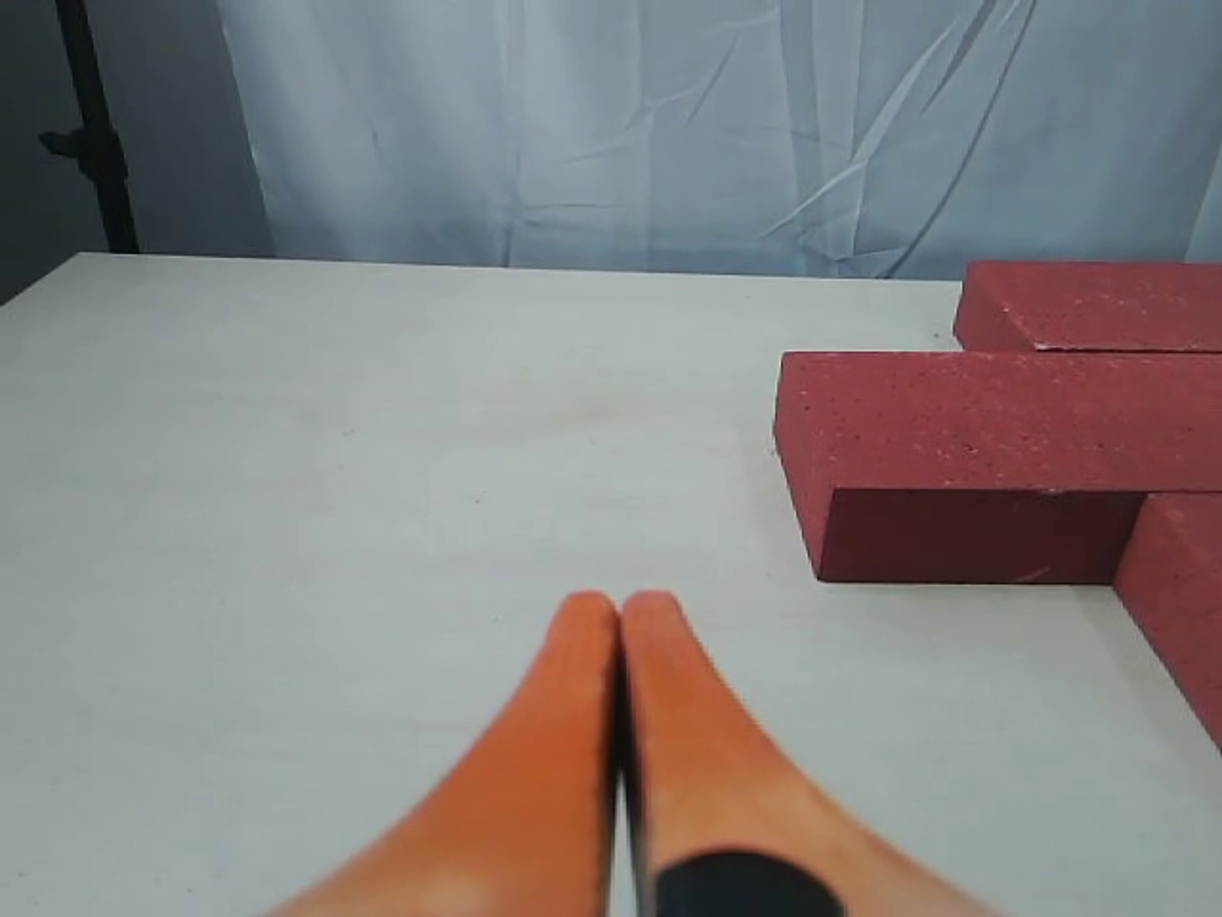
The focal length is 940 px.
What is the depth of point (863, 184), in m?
0.706
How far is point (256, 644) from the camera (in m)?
0.367
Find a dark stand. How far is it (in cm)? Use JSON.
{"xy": [86, 136], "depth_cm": 72.7}
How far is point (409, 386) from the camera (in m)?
0.541
